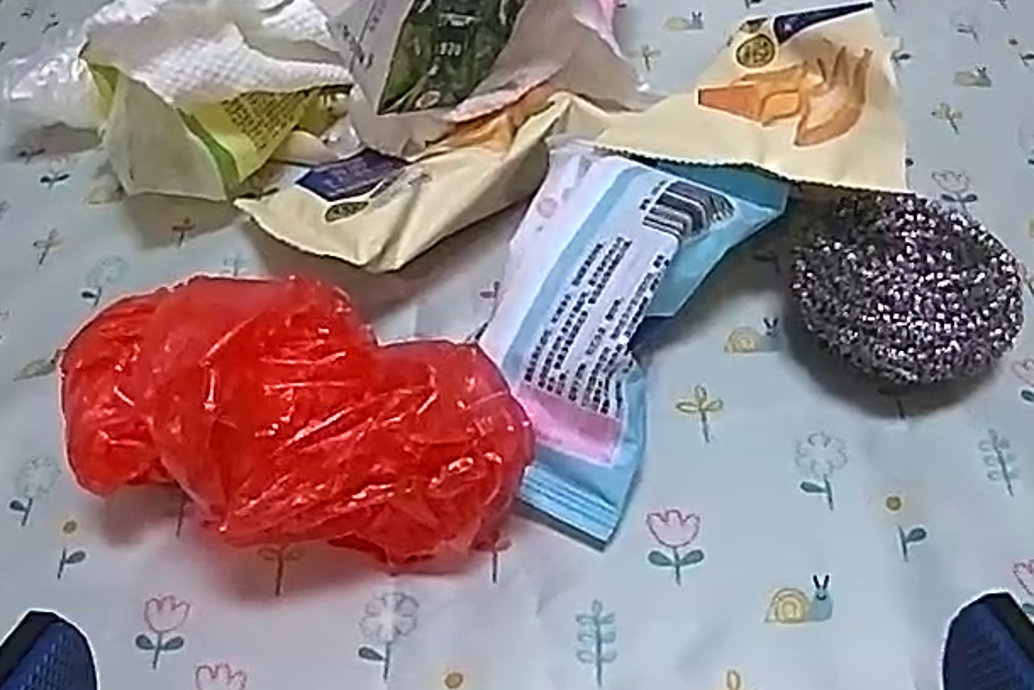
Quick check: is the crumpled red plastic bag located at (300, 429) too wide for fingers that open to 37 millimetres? Yes
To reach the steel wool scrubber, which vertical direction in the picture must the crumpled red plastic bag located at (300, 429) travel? up
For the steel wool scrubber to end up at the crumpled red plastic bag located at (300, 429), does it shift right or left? left
